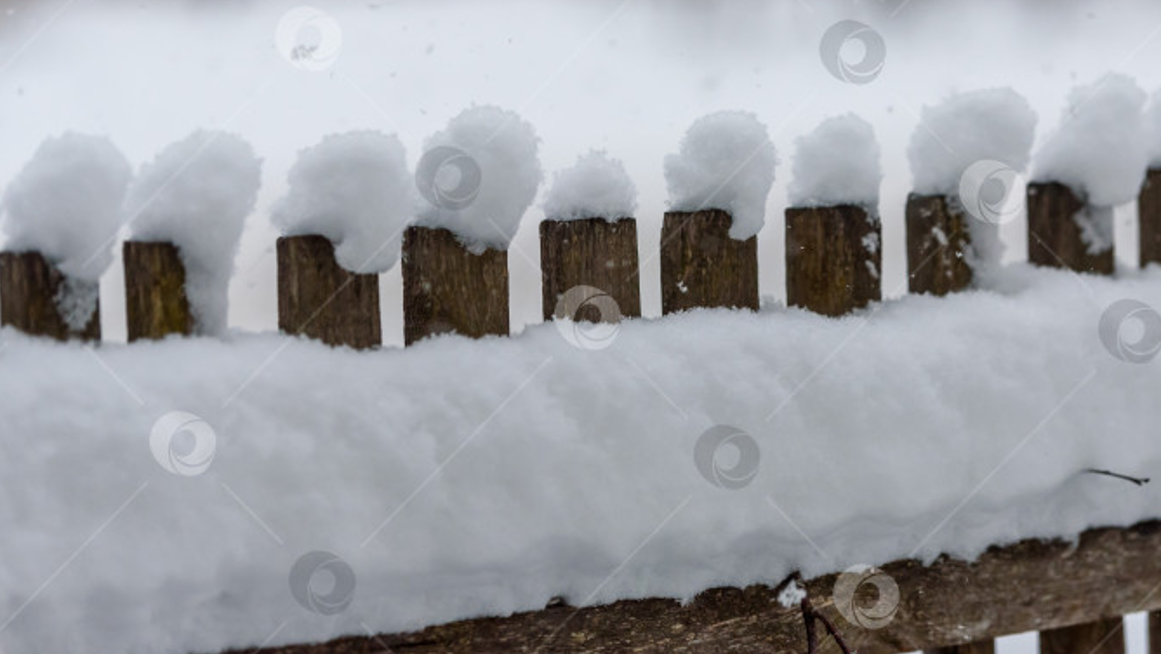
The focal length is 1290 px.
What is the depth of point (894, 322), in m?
1.009
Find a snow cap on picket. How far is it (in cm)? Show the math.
Position in the image: (199, 213)
Edges: (195, 133), (205, 333)
Span in pixels = sqrt((205 - 195)^2 + (333 - 133)^2) = 200 px
Actual span: about 14.0 cm
Distance from the camera = focal length * actual span / span in pixels = 1290 * 14.0 / 200 = 90.3 cm
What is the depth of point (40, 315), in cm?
89.7
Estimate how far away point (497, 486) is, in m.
0.880
